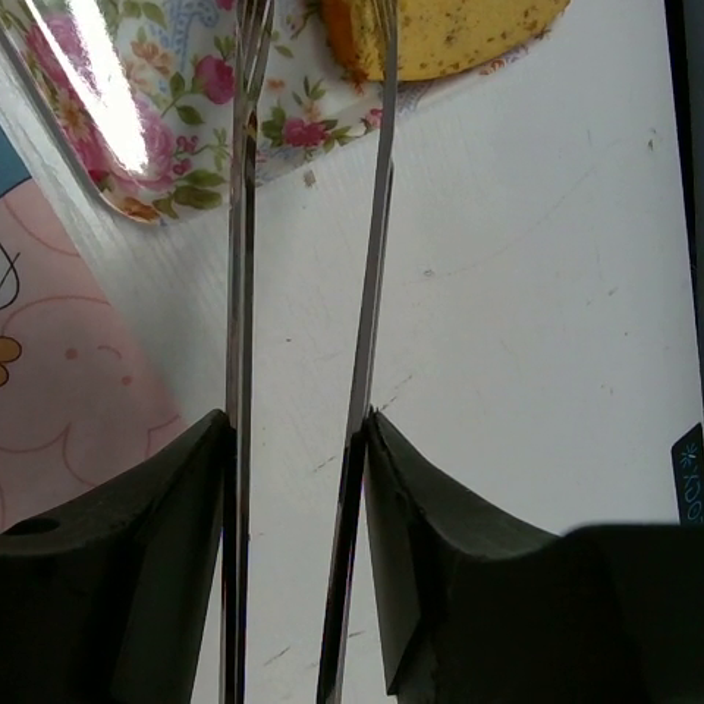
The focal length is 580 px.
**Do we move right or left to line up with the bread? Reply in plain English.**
To bring the tool in line with the bread, nudge it right.

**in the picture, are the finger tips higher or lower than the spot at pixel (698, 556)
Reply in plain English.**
The finger tips are higher in the picture.

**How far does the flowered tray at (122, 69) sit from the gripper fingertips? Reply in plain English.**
Straight-line range from the fingertips to the flowered tray at (122, 69): 13 cm.

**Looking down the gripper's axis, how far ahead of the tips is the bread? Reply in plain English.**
To be level with the bread, the gripper must still advance 14 cm.

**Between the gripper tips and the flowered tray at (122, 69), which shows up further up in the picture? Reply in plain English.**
The flowered tray at (122, 69) is further up in the picture.

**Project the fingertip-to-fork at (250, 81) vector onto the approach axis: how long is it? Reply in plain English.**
The gripper's remaining advance to be level with the fork at (250, 81) is 13 cm.

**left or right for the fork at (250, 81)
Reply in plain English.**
With respect to the fingers, the fork at (250, 81) is located on the left.

